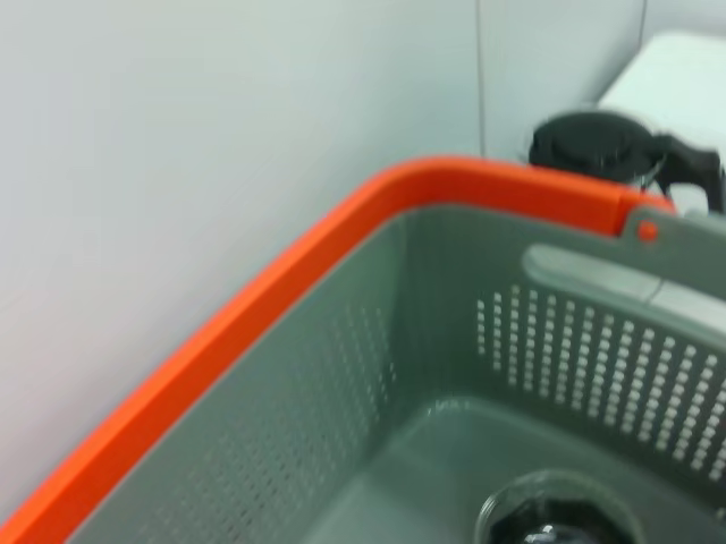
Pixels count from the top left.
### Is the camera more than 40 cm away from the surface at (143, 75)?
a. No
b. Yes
a. No

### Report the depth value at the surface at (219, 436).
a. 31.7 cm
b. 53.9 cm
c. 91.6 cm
a. 31.7 cm

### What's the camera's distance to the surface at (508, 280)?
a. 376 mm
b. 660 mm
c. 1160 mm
a. 376 mm

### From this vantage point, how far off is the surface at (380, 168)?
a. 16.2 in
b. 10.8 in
a. 16.2 in

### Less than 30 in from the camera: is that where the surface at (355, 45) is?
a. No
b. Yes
b. Yes

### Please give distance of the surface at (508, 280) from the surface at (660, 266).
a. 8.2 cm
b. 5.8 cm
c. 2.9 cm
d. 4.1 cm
a. 8.2 cm

